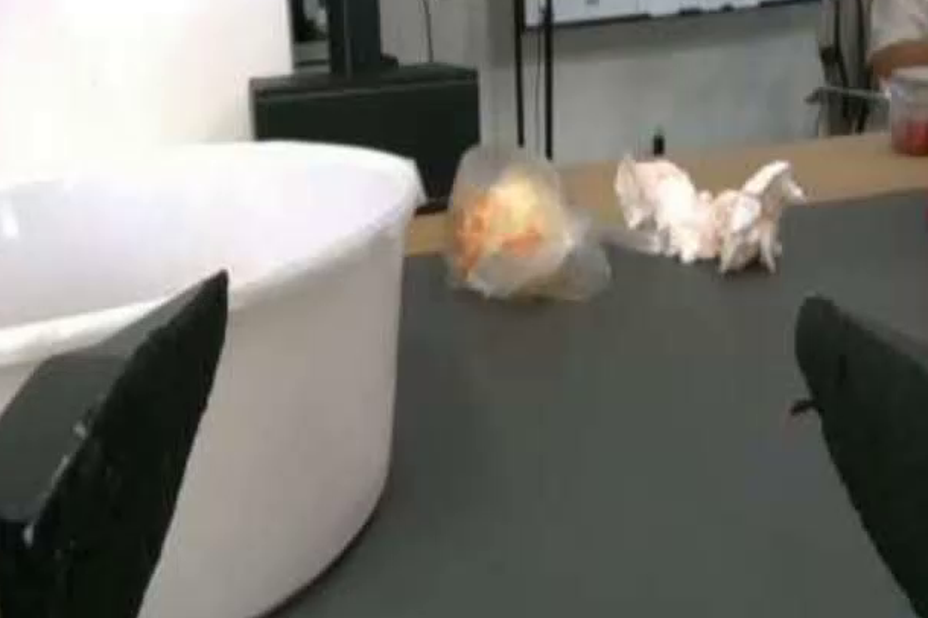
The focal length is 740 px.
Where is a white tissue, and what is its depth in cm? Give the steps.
Position in the image: (729, 229)
Opposite edges: (623, 214), (781, 219)
Size in pixels = √((781 − 623)² + (219 − 214)²) = 158 px
Real size ≈ 10.5 cm
Distance = focal length × real size / size in pixels = 740 × 10.5 / 158 = 49.2 cm
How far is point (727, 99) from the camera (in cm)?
334.7
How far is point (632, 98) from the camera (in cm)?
324.5
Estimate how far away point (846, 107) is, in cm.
217.1
